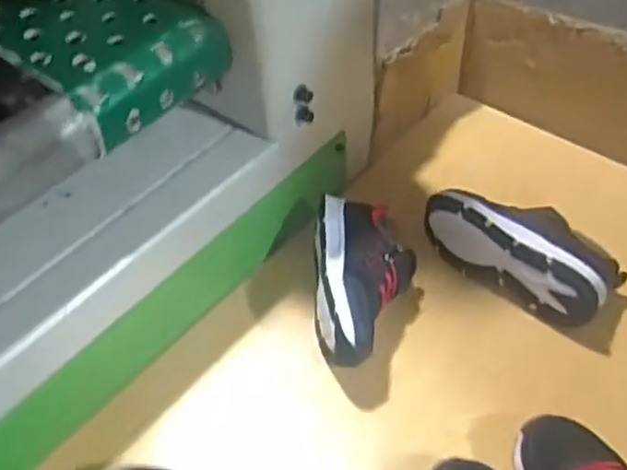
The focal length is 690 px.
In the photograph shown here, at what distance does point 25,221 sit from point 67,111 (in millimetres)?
128

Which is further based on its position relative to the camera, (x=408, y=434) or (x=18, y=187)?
(x=408, y=434)

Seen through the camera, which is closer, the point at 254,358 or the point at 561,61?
the point at 254,358

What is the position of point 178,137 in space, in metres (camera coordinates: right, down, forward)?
(-0.126, -0.091, 0.637)

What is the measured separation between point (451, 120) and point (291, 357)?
1.181 ft

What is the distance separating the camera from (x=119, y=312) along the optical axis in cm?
56.2

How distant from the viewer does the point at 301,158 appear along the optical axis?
672 millimetres

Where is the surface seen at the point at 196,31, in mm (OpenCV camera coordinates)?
(-96, -167, 562)

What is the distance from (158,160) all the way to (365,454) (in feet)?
1.032

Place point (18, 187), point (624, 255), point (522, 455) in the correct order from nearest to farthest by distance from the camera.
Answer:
point (18, 187) < point (522, 455) < point (624, 255)

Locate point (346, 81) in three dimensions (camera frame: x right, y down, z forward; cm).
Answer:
(3.2, -15.0, 67.1)

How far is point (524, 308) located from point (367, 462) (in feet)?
0.685

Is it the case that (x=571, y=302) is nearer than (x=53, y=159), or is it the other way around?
(x=53, y=159)

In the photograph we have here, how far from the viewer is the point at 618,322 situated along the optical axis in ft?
2.058

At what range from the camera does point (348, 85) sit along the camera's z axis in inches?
26.67

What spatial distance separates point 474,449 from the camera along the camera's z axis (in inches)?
22.44

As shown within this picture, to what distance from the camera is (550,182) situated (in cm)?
74.8

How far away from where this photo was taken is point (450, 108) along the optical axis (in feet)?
2.727

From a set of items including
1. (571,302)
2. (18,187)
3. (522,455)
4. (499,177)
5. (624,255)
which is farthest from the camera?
(499,177)

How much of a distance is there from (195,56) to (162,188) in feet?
0.394

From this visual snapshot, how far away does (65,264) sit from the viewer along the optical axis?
0.556 meters

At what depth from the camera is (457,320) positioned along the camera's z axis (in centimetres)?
64.9

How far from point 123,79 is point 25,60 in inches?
3.23
